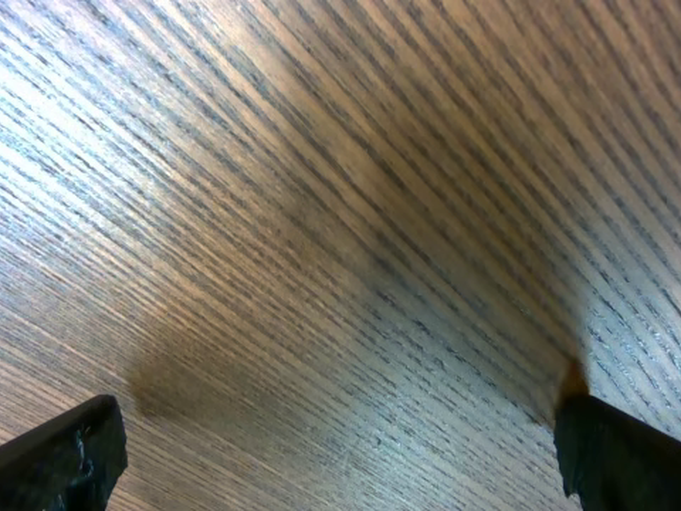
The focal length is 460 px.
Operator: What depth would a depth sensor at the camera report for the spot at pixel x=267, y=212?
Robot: 8.0 centimetres
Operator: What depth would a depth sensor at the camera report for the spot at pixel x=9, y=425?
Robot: 11.0 centimetres
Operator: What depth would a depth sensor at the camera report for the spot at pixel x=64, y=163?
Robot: 7.8 centimetres
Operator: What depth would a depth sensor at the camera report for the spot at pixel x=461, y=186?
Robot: 7.6 centimetres
